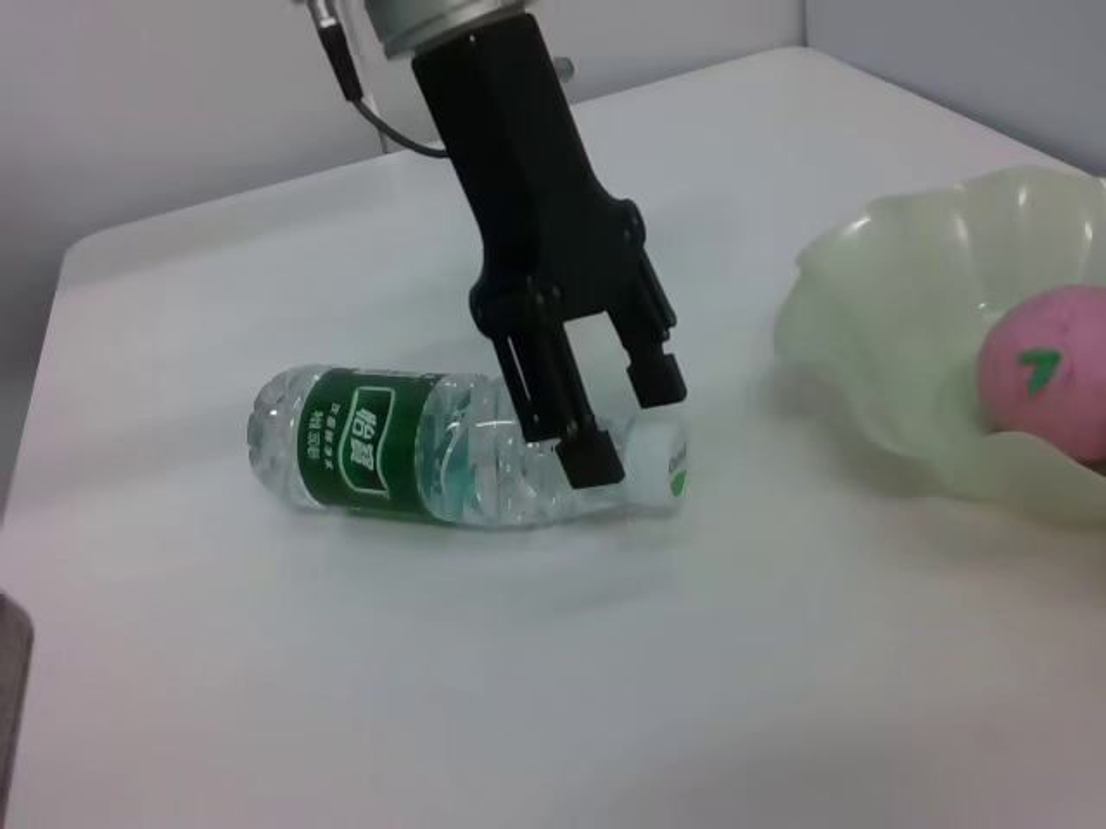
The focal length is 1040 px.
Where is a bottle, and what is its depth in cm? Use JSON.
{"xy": [458, 446], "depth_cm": 39.8}
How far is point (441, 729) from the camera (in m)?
0.347
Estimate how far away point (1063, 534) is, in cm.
37.1
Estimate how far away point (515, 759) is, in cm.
33.3
